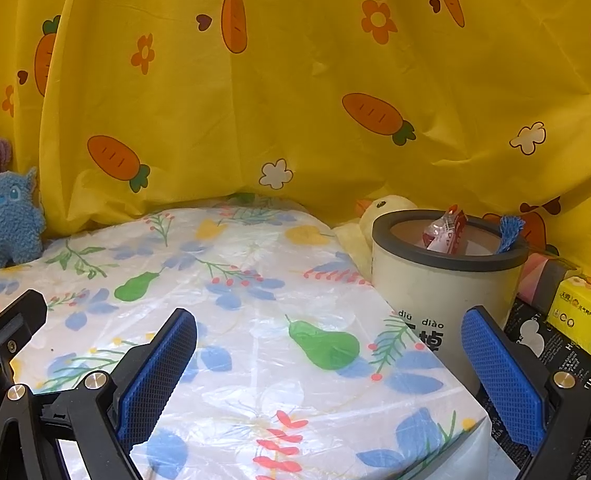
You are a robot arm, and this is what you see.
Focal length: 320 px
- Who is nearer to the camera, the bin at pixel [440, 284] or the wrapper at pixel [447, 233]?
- The nearer one is the bin.
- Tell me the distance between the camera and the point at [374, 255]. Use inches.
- About 16.1 inches from the camera.
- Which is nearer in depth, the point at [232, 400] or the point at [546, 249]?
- The point at [232, 400] is the nearer one.
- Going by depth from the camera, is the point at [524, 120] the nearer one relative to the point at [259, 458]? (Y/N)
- N
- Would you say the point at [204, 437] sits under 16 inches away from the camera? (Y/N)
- Y
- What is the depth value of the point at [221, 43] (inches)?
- 18.4 inches.
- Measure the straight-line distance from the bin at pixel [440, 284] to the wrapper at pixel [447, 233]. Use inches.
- It's about 4.7 inches.
